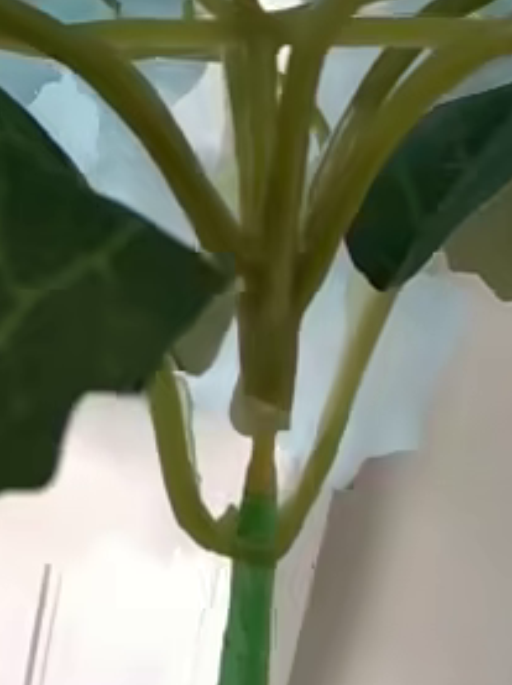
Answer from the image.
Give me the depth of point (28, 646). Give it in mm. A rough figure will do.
284
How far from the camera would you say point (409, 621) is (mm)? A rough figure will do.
241
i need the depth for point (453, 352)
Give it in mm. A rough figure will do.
225
